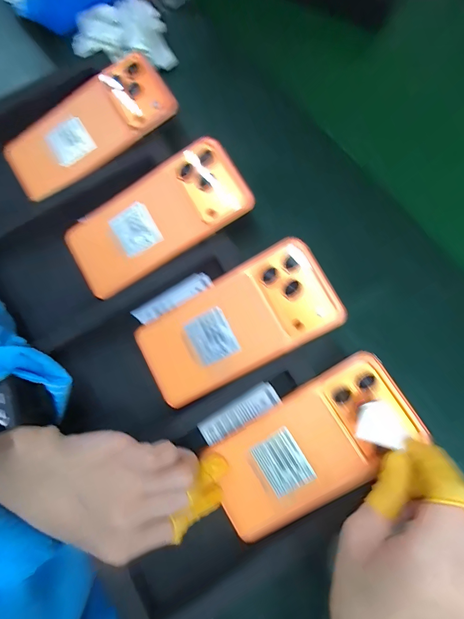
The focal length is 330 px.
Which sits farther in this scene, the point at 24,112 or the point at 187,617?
the point at 24,112

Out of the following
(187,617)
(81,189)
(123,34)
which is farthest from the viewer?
(123,34)

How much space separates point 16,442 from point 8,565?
0.07 metres

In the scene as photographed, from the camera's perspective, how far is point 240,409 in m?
0.29

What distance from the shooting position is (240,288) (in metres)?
0.28

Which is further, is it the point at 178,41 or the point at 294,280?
the point at 178,41

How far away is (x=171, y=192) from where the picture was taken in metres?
0.32

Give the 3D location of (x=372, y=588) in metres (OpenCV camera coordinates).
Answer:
(0.079, 0.156, 0.187)

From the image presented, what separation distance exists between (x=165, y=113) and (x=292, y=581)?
40.1 centimetres

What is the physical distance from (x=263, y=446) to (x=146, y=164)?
274 mm

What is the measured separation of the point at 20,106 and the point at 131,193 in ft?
0.47

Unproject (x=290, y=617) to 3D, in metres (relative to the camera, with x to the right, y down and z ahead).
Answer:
(0.045, 0.235, 0.253)

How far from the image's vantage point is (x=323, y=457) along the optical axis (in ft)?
0.85

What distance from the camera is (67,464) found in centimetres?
21.1

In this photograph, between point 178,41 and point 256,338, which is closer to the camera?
point 256,338

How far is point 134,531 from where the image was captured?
20.7 cm

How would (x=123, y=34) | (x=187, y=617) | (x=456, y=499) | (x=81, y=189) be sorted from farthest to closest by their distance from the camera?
1. (x=123, y=34)
2. (x=81, y=189)
3. (x=187, y=617)
4. (x=456, y=499)

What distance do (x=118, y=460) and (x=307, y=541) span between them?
0.16 m

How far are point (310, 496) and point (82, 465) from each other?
6.63 inches

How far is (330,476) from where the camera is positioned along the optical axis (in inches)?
10.06

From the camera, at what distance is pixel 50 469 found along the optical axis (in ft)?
0.69

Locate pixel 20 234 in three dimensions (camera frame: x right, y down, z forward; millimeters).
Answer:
(-193, -67, 300)

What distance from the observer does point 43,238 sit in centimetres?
30.4
